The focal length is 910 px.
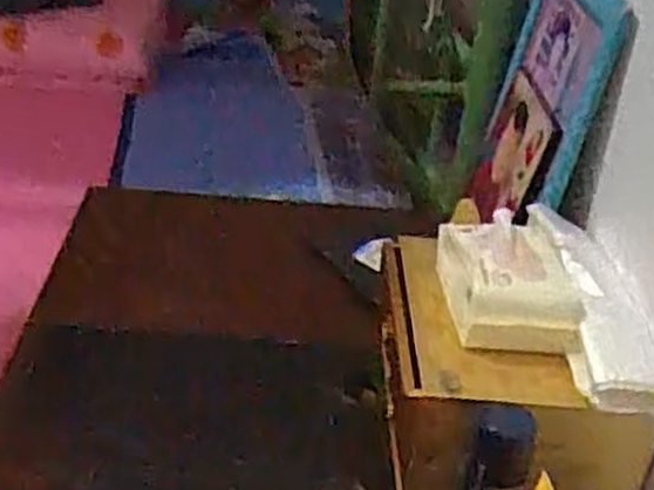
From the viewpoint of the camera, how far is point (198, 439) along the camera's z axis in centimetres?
166.5

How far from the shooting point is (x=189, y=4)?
2703 millimetres

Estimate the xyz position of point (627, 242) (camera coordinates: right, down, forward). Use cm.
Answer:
(32.8, -0.3, 101.4)

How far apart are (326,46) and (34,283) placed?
4.029ft

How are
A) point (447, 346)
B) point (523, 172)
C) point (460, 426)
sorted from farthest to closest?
point (523, 172) → point (447, 346) → point (460, 426)

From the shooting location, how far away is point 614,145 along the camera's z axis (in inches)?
42.74

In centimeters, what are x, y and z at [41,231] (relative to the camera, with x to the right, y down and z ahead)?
(-60.2, -2.8, 189.7)

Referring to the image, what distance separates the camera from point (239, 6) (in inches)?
103.99

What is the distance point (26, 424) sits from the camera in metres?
1.742

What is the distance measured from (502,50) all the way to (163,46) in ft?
5.048

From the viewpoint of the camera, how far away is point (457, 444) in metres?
0.886

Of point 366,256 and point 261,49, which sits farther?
point 261,49

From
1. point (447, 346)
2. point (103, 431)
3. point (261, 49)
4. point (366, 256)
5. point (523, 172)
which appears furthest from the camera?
point (261, 49)

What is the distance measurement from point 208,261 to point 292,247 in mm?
183

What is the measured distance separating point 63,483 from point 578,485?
1.119 m

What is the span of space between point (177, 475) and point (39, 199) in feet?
2.231

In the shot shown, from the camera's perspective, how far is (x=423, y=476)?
36.11 inches

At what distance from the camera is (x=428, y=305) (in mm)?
1065

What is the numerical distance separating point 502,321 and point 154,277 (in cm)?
84.9

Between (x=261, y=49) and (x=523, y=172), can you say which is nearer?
(x=523, y=172)

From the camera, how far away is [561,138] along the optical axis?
1159mm

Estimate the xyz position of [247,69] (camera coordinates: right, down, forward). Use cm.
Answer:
(-24.8, -54.9, 283.9)

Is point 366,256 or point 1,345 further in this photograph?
point 1,345
